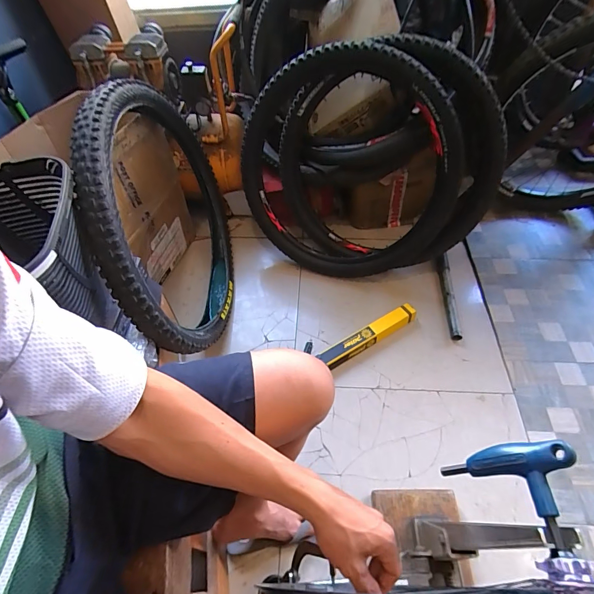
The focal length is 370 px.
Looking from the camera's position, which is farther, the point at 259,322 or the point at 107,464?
the point at 259,322

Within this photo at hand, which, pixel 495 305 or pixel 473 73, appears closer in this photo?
pixel 473 73

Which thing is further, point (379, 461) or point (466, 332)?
point (466, 332)

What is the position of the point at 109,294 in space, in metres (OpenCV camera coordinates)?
(-0.354, -0.004, 0.700)

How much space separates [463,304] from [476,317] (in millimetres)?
57

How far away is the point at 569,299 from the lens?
3.894 ft

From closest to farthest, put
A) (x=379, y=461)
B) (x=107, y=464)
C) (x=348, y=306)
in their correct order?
(x=107, y=464) → (x=379, y=461) → (x=348, y=306)

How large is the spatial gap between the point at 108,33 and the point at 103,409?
50.02 inches

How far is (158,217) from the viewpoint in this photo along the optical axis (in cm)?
111.8

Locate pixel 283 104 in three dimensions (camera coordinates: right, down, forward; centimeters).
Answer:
(-4.0, -58.1, 112.1)

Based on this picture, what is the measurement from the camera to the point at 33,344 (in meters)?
0.26

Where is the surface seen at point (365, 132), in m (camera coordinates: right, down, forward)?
(0.218, -0.520, 1.176)

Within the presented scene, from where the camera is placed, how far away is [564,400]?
982 mm

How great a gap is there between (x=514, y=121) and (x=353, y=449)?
1222 millimetres

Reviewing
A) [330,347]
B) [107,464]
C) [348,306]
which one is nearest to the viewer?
[107,464]

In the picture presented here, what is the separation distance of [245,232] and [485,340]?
93.2 centimetres

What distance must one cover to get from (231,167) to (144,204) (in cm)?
35.3

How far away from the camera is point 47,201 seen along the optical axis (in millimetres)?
721

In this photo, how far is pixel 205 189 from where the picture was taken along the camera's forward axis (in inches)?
50.17

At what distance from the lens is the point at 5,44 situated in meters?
0.93

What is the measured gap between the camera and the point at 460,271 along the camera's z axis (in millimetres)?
1238

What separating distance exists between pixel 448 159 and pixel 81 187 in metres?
0.88

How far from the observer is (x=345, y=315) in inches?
46.01
